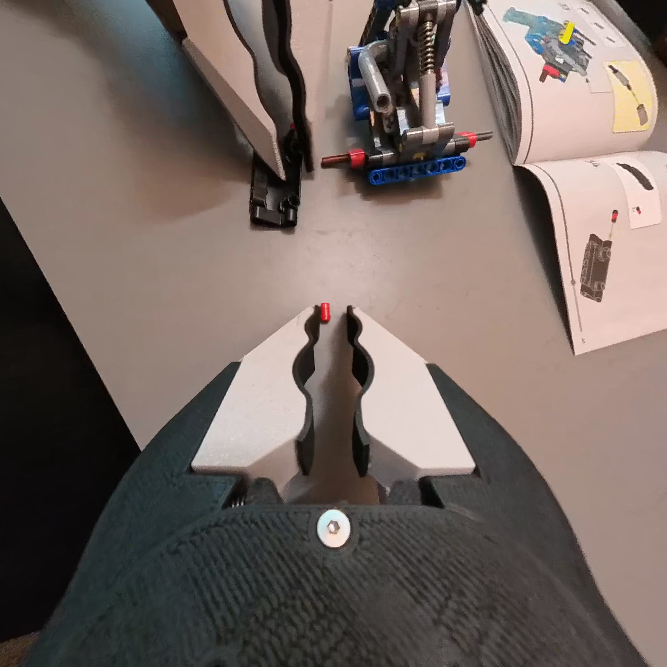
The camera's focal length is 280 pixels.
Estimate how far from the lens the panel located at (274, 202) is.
0.158 meters.

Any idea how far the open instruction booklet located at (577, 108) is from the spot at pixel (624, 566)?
0.280 meters.

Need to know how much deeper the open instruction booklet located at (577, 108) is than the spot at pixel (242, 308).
0.030 meters.

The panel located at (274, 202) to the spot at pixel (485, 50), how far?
0.189 meters.

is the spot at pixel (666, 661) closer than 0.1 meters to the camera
No.

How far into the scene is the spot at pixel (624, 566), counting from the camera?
0.161 meters.

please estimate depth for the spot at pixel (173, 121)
0.159 meters.

